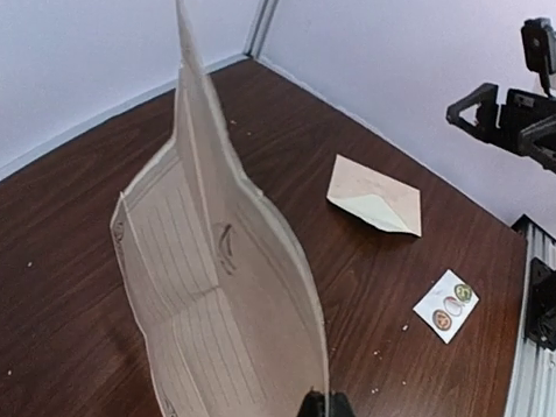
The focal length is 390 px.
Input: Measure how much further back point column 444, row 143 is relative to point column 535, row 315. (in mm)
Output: The gap is 206 mm.
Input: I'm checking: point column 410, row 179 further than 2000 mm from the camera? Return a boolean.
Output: False
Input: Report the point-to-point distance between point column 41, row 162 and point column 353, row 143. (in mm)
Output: 517 mm or so.
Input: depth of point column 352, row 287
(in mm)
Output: Maybe 484 mm.
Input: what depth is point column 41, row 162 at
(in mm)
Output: The depth is 467 mm.
